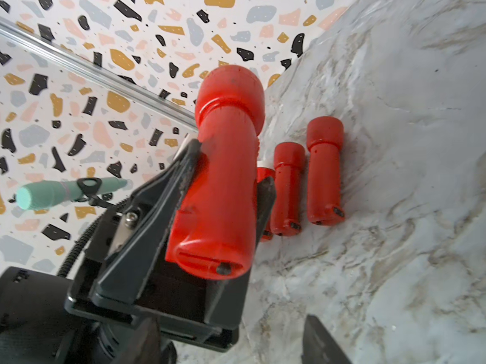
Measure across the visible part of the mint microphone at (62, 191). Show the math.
True span ≈ 23.0 cm
Endpoints: (15, 198), (127, 183)
Span in pixels = √((127 − 15)² + (198 − 183)²) = 113 px
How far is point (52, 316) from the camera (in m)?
0.191
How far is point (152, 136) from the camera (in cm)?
81.7
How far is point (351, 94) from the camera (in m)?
0.383
